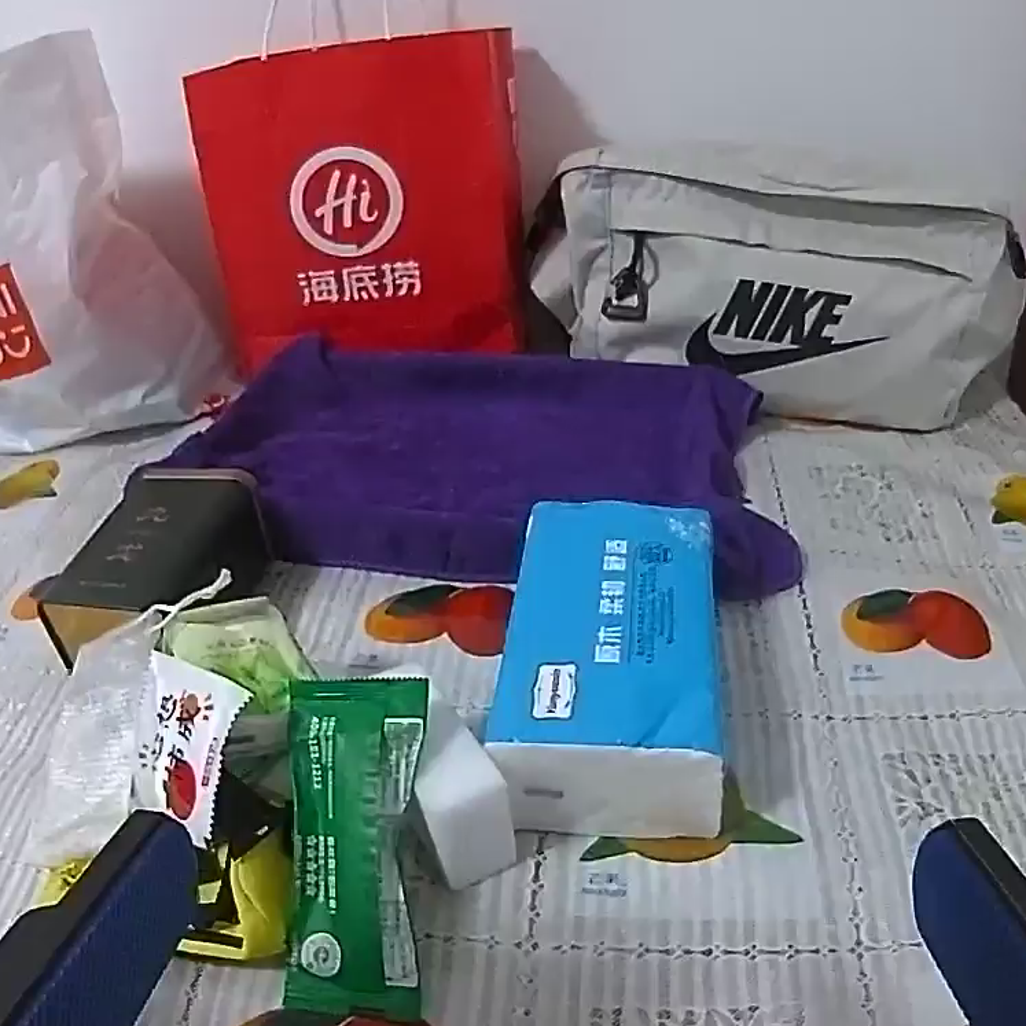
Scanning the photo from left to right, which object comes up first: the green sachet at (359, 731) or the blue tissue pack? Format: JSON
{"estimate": "the green sachet"}
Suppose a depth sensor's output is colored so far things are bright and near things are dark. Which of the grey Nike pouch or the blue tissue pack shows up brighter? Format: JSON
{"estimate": "the grey Nike pouch"}
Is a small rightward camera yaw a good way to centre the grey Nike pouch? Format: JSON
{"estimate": "yes"}
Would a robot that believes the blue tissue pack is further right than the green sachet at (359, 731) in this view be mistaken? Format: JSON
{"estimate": "no"}
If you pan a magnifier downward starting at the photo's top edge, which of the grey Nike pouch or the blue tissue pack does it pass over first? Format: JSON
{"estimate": "the grey Nike pouch"}
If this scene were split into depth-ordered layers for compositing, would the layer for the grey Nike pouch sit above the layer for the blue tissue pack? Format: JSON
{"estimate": "no"}
